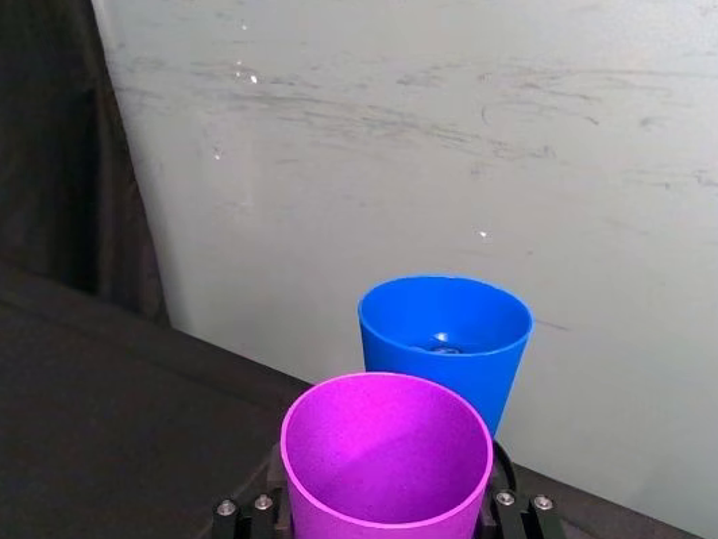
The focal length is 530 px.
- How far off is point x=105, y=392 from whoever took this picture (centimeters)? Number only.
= 41.7
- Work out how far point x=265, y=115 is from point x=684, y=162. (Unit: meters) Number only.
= 0.473
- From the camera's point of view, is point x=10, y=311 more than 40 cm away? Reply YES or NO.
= YES.
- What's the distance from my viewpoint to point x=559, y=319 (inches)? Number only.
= 23.0
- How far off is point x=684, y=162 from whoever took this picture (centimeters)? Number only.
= 46.4
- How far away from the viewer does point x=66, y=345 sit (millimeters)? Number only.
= 472
